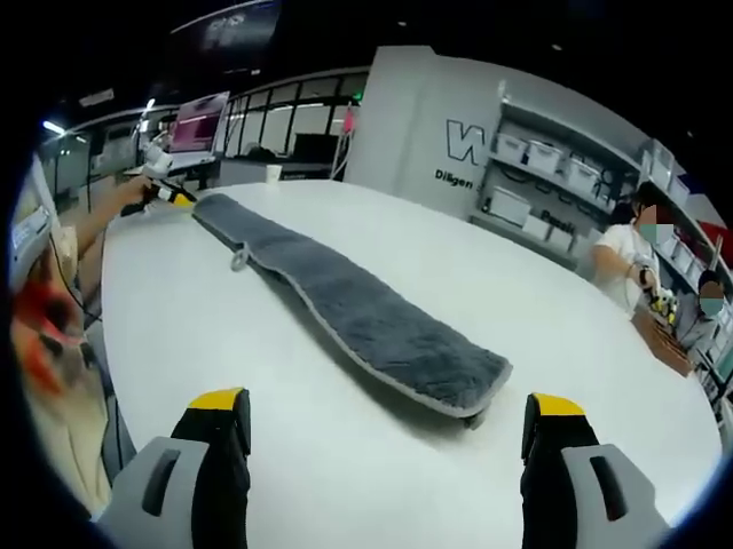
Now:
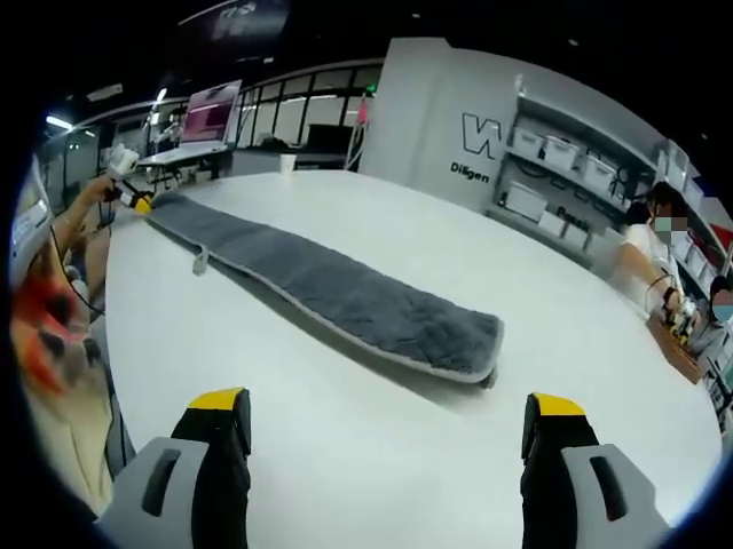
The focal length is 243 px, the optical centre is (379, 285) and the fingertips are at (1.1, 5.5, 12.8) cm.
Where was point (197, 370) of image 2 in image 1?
[195, 365]
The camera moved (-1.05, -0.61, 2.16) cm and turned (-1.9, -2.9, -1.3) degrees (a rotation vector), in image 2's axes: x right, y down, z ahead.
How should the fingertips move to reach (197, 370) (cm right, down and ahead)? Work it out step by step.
Match in image 1: (195, 365)
Lens distortion: significant, but it mostly cancels in the depth
Without the rotation = (195, 365) rotated by (1.9, 2.9, 1.3) degrees = (214, 350)
Parallax in y = 350 - 370 = -20 px
Pixels from centre = 350 - 285 = 65 px
Depth = (focal length · move down - pixels from centre · move ahead) / parallax = (243 · (-0.61) - 65 · 2.16) / (-20) = (-148.23 - 140.4) / (-20) = -288.63 / (-20) = 14.4 cm
Right of the camera ≈ -14.5 cm
Down from the camera ≈ 6.8 cm
Offset = (right, down, depth) - fingertips = (-14.5, 6.8, 14.4) - (1.1, 5.5, 12.8) = (-15.6, 1.3, 1.6) cm
Between the fingers? no
